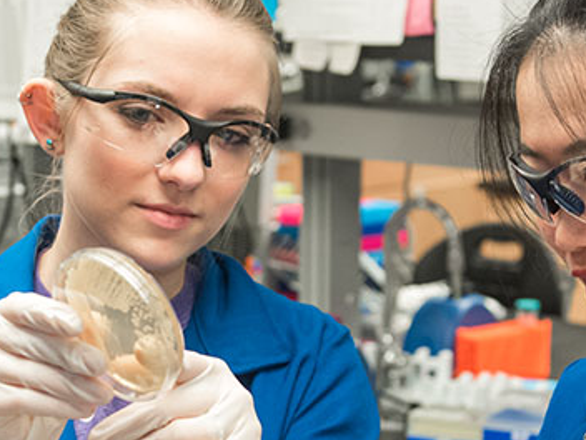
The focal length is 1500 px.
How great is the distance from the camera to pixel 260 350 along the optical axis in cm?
131

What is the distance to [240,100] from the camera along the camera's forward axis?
1.22m

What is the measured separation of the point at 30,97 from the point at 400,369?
1.32m

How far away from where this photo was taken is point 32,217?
5.21 ft

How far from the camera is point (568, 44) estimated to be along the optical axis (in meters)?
1.11

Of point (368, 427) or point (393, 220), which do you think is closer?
point (368, 427)

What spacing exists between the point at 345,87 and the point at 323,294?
363mm

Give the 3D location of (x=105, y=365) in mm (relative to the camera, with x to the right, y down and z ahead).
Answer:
(-129, 100, 1024)

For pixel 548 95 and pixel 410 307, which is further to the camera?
pixel 410 307

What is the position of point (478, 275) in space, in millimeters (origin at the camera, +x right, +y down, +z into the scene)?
(480, 145, 3943)

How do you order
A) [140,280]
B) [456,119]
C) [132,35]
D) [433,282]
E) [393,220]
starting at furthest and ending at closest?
[433,282] > [393,220] > [456,119] > [132,35] > [140,280]

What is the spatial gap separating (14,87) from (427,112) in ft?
3.01

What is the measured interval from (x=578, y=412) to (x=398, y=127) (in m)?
0.98

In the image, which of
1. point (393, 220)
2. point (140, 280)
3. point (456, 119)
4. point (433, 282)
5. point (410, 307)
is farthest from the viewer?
point (433, 282)

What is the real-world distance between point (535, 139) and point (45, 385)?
0.40 metres

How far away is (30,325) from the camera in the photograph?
1.02m

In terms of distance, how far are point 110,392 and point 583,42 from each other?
1.39 feet

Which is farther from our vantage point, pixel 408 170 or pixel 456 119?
pixel 408 170

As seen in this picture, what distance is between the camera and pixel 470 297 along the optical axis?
2683mm

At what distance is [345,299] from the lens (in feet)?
8.40

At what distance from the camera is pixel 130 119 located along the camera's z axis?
47.2 inches

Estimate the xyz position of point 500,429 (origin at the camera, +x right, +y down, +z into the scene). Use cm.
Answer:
(31, 32, 230)

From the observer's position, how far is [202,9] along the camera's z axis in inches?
48.2
